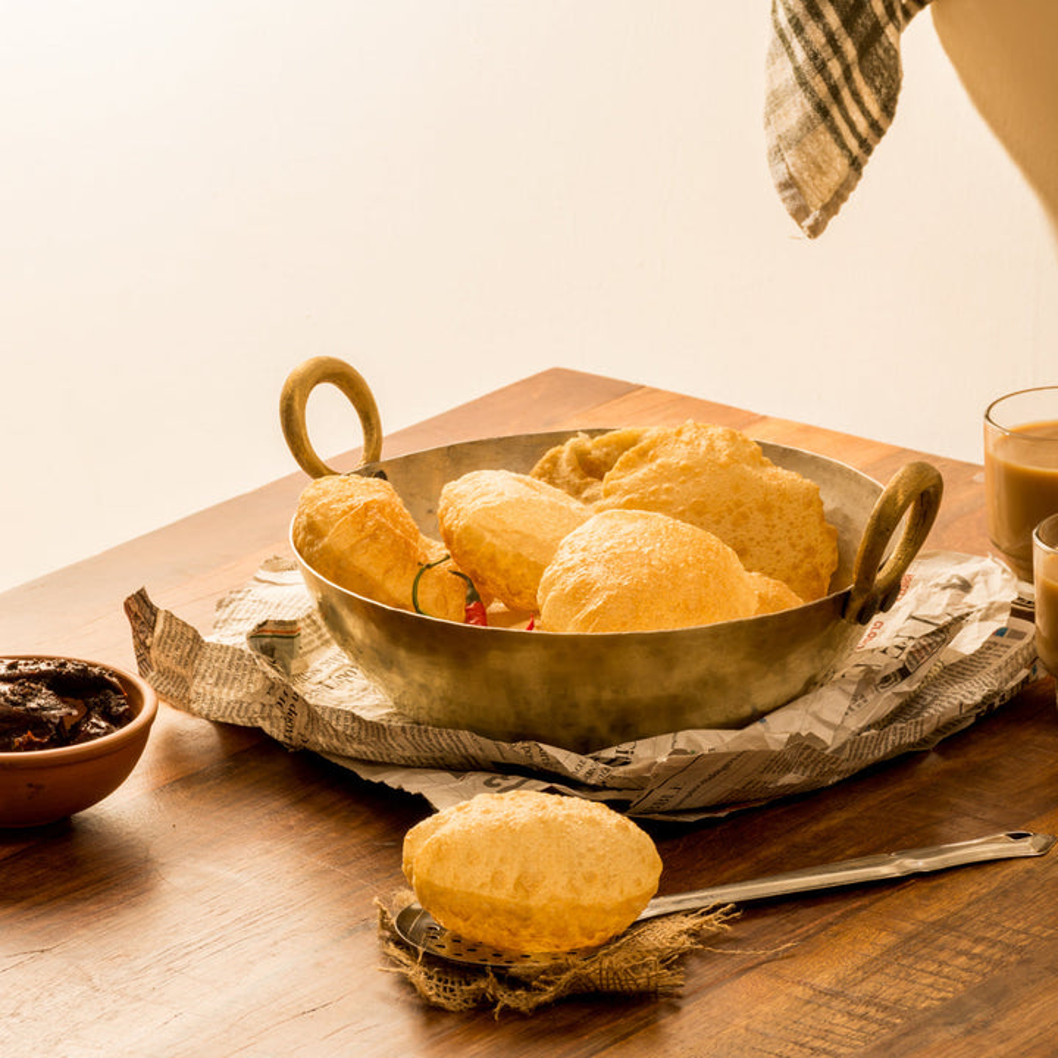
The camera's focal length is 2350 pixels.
### Range to the metal slotted spoon at (723, 895) (inches)? A rough figure will do.
37 inches

### How long is the ring handle at (880, 531) at its longest point (inches)? A rough figure will do.
3 inches

### Give me the direct distance from the newspaper sheet at (639, 779) to the metal slotted spoon at (723, 895). (Unit: inches) A rough figure will do.
3 inches

### how far apart the hammered metal pan at (604, 663) and the fried puri at (531, 870)
(Unit: inches) A rough figure will do.
5 inches

